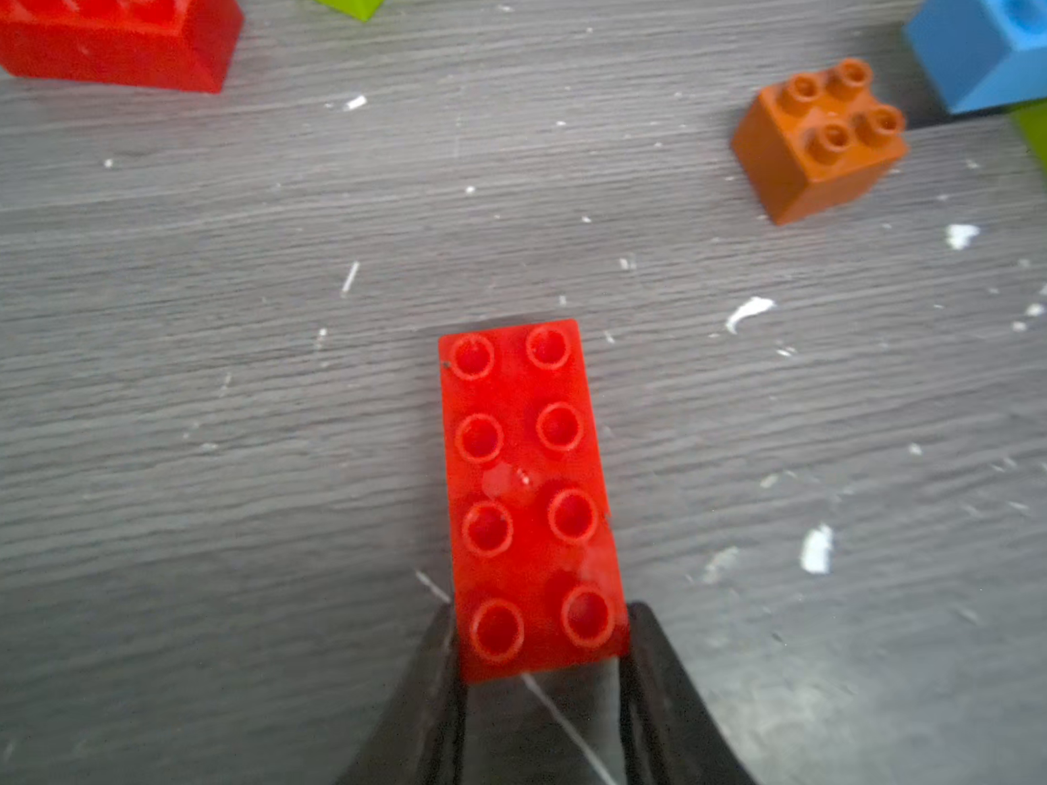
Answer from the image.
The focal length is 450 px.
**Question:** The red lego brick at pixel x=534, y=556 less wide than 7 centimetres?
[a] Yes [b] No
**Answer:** a

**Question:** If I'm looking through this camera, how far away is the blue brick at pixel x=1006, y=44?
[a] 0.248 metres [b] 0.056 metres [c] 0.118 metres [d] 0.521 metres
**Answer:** c

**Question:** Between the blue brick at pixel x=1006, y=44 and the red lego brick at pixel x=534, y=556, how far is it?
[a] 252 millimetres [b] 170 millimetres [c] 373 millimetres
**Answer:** b

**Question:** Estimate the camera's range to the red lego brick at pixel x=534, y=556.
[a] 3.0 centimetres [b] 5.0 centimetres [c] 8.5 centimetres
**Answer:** c

